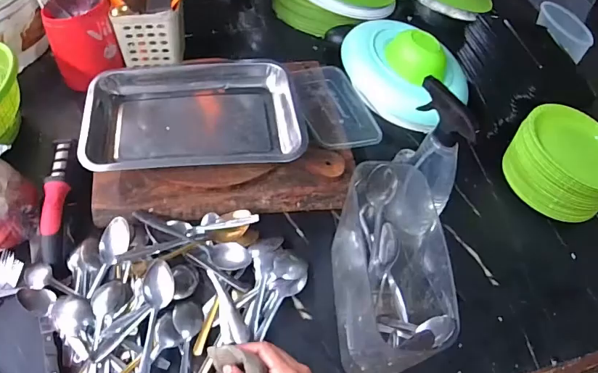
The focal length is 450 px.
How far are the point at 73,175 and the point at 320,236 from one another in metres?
0.354

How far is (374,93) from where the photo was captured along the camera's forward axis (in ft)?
2.450

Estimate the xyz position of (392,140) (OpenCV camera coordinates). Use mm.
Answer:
(161, -82, 745)

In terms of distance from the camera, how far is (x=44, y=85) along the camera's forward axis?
793mm

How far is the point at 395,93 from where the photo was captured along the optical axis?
73.3 centimetres

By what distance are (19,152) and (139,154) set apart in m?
0.388

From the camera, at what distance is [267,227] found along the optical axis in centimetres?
60.2

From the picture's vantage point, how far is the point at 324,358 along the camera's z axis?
51.3cm

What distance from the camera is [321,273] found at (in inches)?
22.54

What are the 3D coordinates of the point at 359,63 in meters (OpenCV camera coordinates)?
(0.112, -0.213, 0.751)

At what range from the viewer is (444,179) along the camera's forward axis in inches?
21.92

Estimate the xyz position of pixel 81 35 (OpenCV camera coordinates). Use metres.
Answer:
(-0.325, -0.259, 0.630)

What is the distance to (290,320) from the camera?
0.540m

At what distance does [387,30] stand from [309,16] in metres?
0.175

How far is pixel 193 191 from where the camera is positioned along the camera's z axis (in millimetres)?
577
